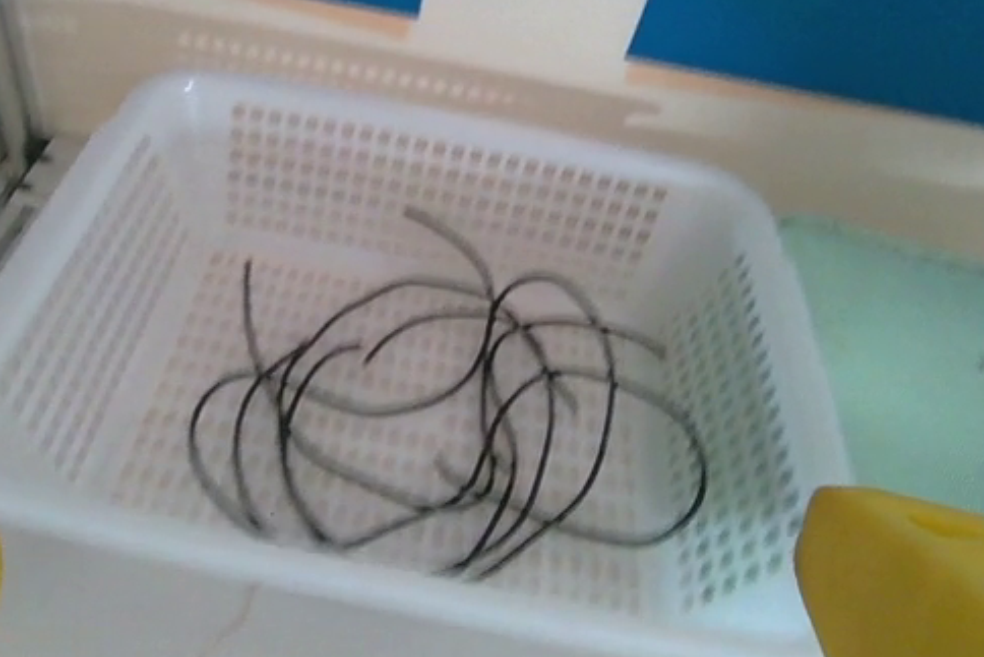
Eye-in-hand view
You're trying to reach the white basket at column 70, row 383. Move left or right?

left

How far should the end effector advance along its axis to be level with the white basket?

22.5 cm

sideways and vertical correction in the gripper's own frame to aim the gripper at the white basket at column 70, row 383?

14.4 cm left, 14.4 cm down

